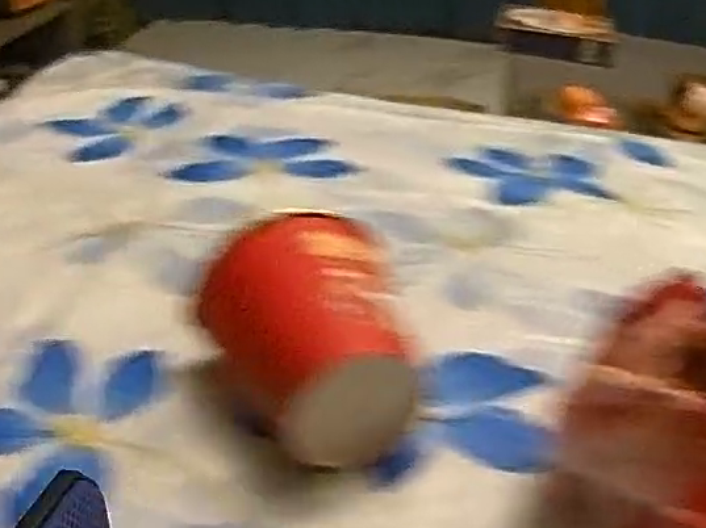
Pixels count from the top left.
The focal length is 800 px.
If I want to set a napkin beside the paper cup on the side facing the red wrapper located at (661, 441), which side of the paper cup is that in the image, right or left?
right
From the camera's view, to catch the red wrapper before it topples sideways into the paper cup, put the support on its left or right side?
left
